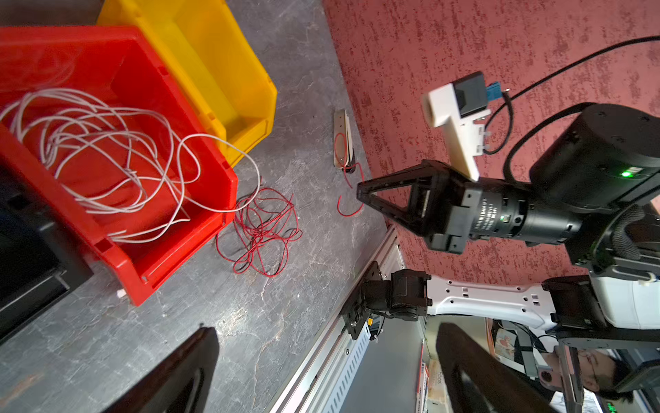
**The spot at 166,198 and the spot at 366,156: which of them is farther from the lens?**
The spot at 366,156

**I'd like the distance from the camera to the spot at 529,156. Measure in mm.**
579 mm

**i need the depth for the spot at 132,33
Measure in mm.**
186 mm

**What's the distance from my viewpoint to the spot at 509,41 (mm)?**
536 mm

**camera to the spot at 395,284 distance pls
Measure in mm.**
480 mm

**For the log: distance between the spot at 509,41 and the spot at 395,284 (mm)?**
585 mm

